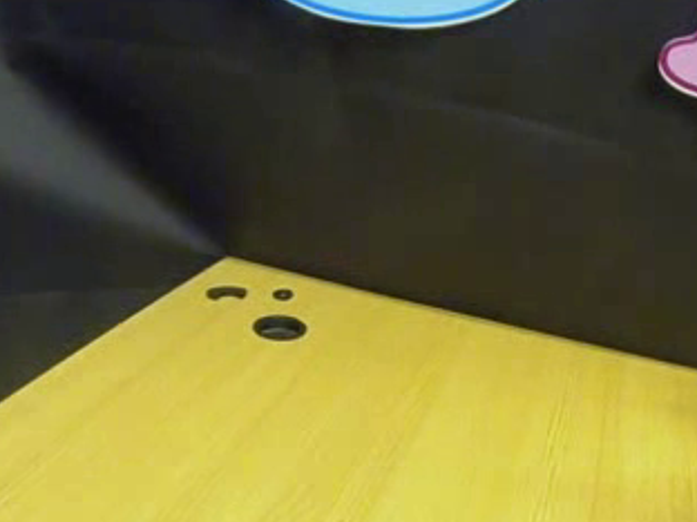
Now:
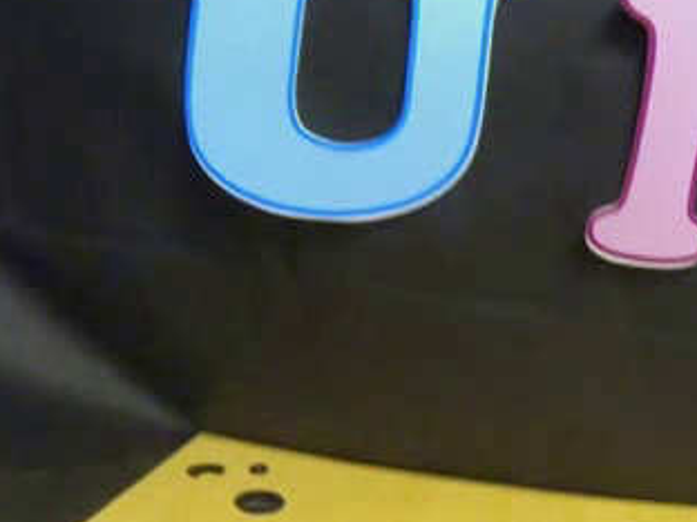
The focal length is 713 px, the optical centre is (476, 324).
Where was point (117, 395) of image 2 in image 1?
[142, 212]
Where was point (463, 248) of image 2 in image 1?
[524, 69]
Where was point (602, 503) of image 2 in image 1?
[641, 365]
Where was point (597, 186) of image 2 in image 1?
[675, 16]
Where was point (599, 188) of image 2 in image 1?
[678, 18]
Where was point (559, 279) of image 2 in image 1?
[624, 109]
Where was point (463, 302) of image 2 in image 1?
[520, 130]
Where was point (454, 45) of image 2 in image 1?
out of view
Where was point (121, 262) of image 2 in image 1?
[158, 76]
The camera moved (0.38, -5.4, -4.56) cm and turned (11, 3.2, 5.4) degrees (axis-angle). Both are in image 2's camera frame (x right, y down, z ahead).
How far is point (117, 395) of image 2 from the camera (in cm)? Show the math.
In image 1: (142, 212)
Lens distortion: too large to triangulate
Depth by eye: about 77.4 cm
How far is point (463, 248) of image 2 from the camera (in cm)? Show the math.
In image 1: (524, 69)
Lens distortion: too large to triangulate
Depth by eye: about 67.9 cm
